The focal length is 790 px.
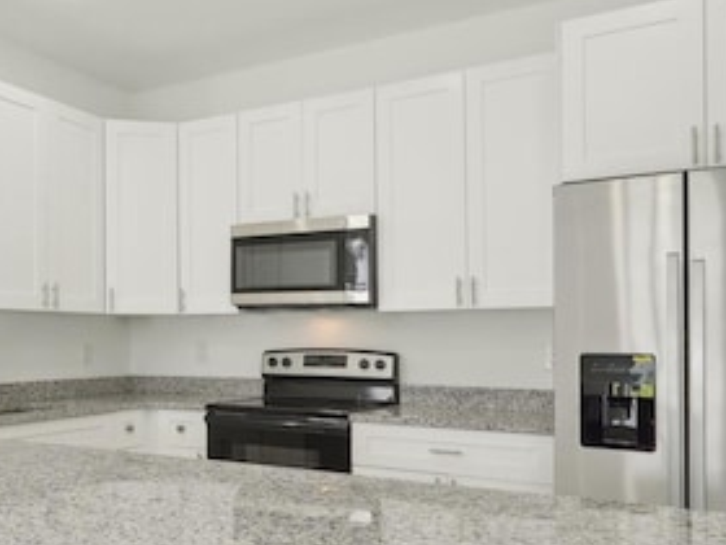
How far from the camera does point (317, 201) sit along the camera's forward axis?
377 cm

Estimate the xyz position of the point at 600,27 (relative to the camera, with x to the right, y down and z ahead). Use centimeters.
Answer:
(80, -85, 306)

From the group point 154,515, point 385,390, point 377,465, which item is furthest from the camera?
point 385,390

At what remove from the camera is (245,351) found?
430 centimetres

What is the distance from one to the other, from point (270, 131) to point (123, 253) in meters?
0.98

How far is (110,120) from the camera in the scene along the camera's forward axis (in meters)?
4.13

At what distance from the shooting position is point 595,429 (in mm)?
2753

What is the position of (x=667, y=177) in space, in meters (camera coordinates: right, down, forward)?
(0.93, -0.28, 2.73)

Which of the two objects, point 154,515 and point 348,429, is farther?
point 348,429

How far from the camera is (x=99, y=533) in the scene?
1039 millimetres

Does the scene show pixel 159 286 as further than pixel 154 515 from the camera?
Yes

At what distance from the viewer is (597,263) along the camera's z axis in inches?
110

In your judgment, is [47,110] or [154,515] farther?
[47,110]

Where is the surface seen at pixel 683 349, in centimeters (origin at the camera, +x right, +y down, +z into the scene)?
(97, 25, 266)

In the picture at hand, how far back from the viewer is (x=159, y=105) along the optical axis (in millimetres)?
4665

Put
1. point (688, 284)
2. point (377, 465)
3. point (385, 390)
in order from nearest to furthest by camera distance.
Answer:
point (688, 284), point (377, 465), point (385, 390)

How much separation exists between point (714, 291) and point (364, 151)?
1608 millimetres

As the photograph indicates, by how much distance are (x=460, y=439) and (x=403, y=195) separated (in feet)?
3.65

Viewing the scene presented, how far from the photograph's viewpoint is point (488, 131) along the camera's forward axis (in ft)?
11.4

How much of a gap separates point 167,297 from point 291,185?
877mm

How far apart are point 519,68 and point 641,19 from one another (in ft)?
1.78

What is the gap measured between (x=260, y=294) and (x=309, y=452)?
33.8 inches

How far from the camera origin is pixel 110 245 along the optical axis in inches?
156
